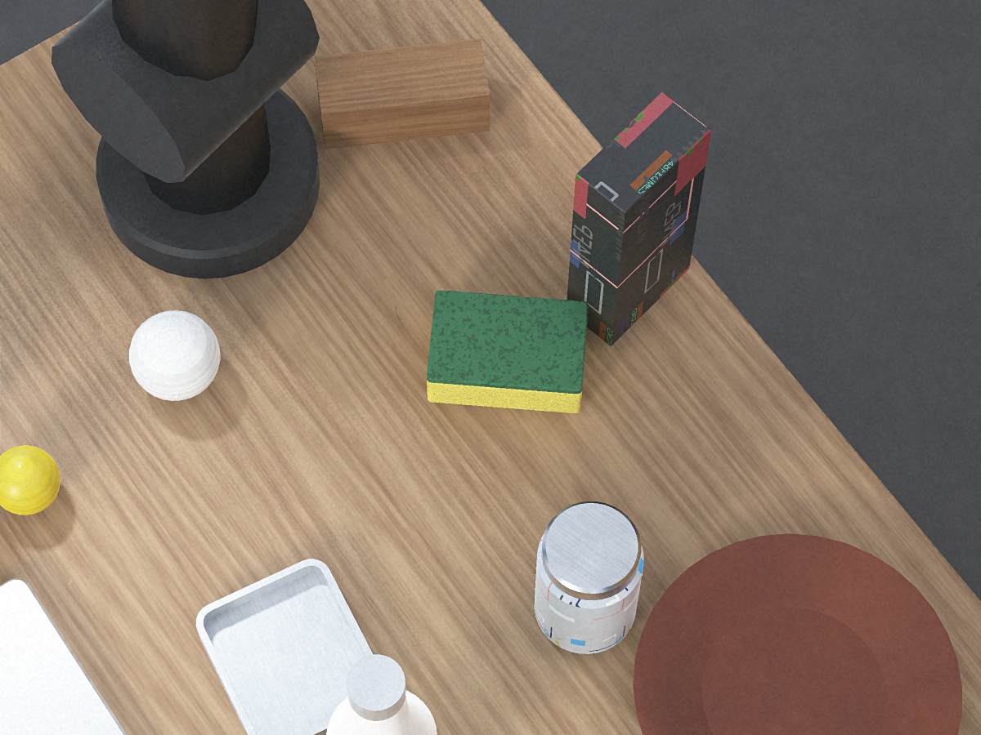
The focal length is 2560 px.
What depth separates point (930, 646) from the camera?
153.6 centimetres

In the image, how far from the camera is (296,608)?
5.115 feet

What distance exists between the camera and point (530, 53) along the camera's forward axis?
2564mm

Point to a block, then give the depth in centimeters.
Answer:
[403, 93], 167.0 centimeters

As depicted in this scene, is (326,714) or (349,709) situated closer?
(349,709)

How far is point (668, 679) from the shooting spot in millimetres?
1530

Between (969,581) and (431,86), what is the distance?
88.7cm

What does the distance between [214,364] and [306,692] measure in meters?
0.215

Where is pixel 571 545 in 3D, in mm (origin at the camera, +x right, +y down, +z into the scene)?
(47, 102, 1469)

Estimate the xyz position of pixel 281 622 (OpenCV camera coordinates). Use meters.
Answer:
(-0.127, 0.155, 1.555)

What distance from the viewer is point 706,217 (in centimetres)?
248.3

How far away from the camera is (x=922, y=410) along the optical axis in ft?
7.857

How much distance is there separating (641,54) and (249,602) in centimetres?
114.2

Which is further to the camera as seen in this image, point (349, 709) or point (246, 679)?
point (246, 679)

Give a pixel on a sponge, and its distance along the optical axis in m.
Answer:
[507, 351], 1.599 m

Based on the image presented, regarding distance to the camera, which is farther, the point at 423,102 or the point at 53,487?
the point at 423,102

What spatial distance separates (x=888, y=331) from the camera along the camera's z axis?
7.974 feet

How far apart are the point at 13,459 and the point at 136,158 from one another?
7.79 inches

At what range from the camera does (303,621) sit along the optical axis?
1.556 meters
